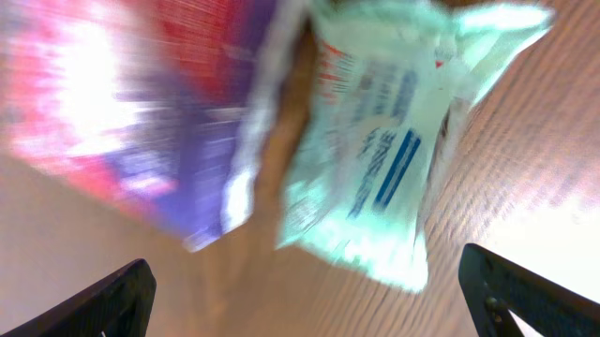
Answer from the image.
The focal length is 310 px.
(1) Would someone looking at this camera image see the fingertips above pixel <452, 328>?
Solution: yes
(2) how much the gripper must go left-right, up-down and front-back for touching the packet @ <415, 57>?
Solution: 5.8 cm right, then 5.8 cm up, then 8.7 cm forward
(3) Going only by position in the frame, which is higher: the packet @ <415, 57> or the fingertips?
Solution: the packet @ <415, 57>
